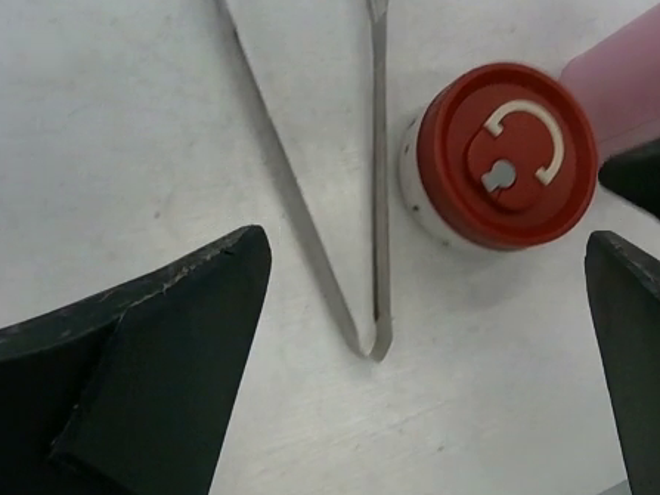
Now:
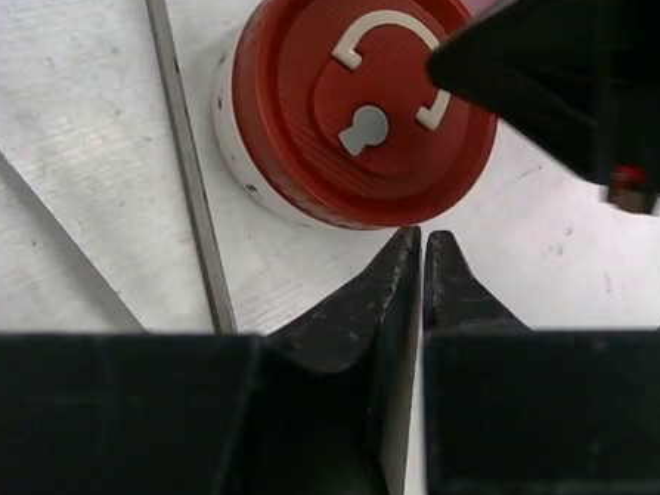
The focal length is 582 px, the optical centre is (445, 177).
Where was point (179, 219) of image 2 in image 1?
[366, 223]
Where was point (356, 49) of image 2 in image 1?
[499, 123]
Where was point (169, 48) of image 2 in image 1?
[380, 113]
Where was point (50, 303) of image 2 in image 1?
[283, 257]
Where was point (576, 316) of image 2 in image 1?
hidden
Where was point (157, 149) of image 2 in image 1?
[361, 175]
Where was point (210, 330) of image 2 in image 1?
[371, 302]
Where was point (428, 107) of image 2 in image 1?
[545, 168]
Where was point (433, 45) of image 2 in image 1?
[553, 129]
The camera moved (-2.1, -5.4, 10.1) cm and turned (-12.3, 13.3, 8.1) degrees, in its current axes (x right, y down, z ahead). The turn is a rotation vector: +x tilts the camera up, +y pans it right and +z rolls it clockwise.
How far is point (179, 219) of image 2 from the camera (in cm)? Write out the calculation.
Match in image 1: (366, 223)
Lens distortion: small
With the camera's turn undone = (366, 223) rotated by (12.3, -13.3, -8.1) degrees = (219, 118)
Disparity in y = 118 - 219 = -101 px
Pixels from centre = 118 - 177 = -59 px
Depth = (focal length · move down - pixels from centre · move ahead) / disparity = (582 · (-5.4) - (-59) · 10.1) / (-101) = (-3142.8 - (-595.9)) / (-101) = -2546.9 / (-101) = 25.2 cm
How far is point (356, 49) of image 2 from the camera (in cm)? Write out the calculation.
Match in image 1: (499, 123)
Lens distortion: small
With the camera's turn undone = (499, 123) rotated by (12.3, -13.3, -8.1) degrees = (345, -6)
Disparity in y = -6 - 49 = -55 px
Pixels from centre = -6 - 177 = -183 px
Depth = (focal length · move down - pixels from centre · move ahead) / disparity = (582 · (-5.4) - (-183) · 10.1) / (-55) = (-3142.8 - (-1848.3)) / (-55) = -1294.5 / (-55) = 23.5 cm
